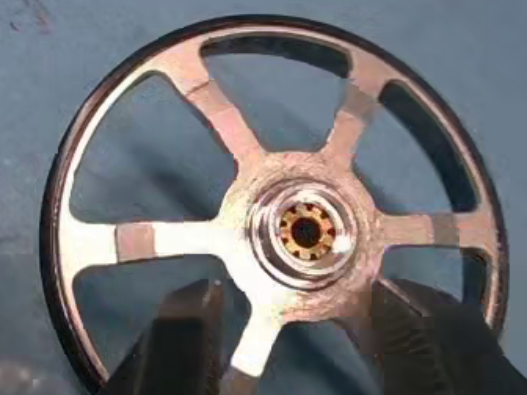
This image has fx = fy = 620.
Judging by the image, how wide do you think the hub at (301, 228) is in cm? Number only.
1.8

